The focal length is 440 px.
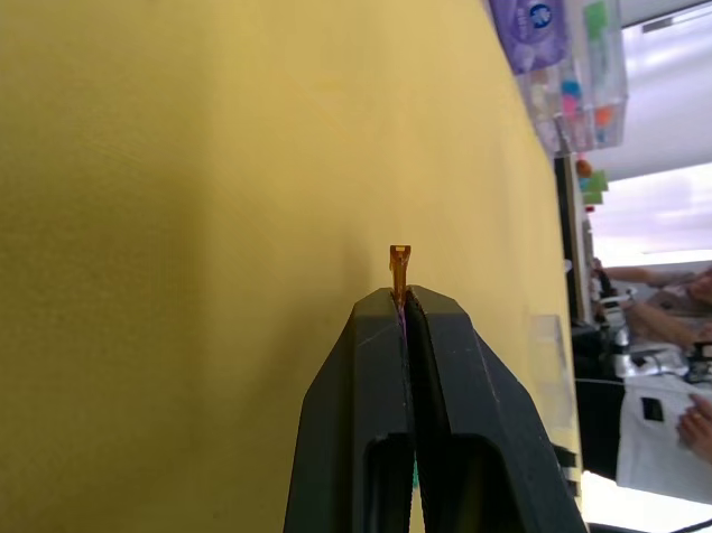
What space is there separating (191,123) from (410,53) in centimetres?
12.3

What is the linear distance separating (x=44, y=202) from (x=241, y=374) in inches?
1.60

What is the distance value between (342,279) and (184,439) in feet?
0.18

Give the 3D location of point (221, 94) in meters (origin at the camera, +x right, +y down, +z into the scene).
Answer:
(-0.025, -0.032, 0.082)

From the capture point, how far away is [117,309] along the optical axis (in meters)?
0.06

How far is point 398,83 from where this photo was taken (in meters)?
0.16

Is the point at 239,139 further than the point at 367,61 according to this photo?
No

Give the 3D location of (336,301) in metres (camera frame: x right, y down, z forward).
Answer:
(-0.005, 0.009, 0.108)

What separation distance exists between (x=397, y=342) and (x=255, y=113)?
2.15 inches

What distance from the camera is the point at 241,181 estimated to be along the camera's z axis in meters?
0.08

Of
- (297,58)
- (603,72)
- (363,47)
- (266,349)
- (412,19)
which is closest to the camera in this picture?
(266,349)

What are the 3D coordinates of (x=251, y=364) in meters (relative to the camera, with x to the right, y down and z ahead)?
(-0.019, 0.018, 0.080)

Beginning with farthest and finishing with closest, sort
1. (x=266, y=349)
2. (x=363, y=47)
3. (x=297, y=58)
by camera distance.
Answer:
(x=363, y=47)
(x=297, y=58)
(x=266, y=349)

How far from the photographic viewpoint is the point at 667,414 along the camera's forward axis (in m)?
0.97

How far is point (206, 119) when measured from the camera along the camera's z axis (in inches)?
3.09

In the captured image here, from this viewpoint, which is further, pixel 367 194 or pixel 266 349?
pixel 367 194

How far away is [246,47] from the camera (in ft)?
0.29

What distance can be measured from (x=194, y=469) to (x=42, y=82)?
5.8cm

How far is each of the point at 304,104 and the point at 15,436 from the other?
8.4 cm

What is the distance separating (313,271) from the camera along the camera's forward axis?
0.330 ft

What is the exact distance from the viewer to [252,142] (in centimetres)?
8.8

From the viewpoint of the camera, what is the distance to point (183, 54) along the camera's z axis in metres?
0.07

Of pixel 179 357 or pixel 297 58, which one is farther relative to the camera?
pixel 297 58
